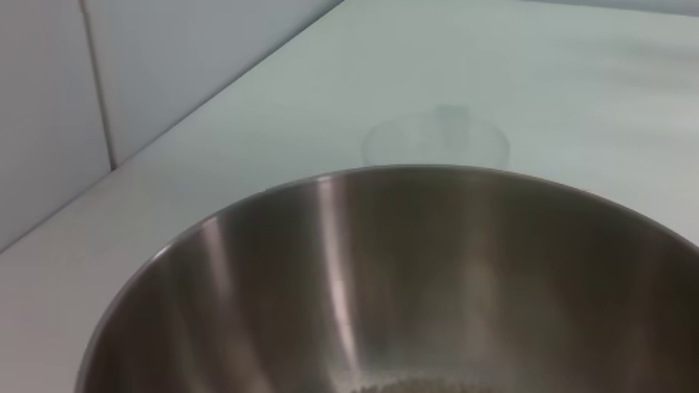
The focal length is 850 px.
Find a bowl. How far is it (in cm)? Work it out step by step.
Position in the image: (327, 287)
Opposite edges: (416, 167), (416, 378)
Apparent span = 378 - 167 = 211 px
Real span ≈ 9.2 cm
Depth = focal length * real span / apparent span = 850 * 9.2 / 211 = 37.1 cm
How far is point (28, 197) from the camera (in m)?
0.508
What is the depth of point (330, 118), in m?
0.618
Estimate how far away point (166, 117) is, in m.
0.616
